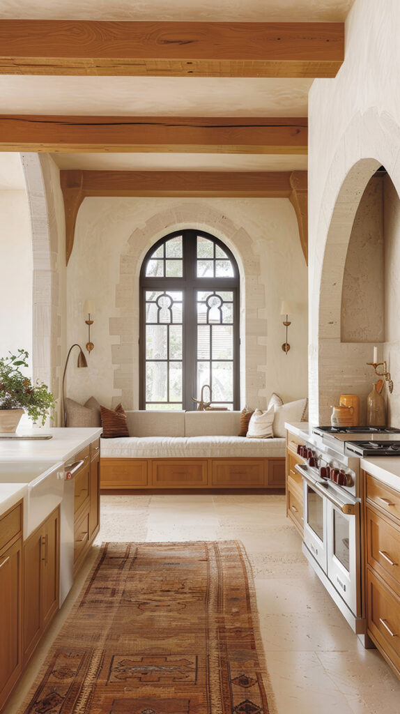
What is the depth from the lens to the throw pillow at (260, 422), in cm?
593.8
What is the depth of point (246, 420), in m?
6.285
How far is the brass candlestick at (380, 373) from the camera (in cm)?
383.0
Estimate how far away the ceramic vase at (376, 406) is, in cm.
374.4
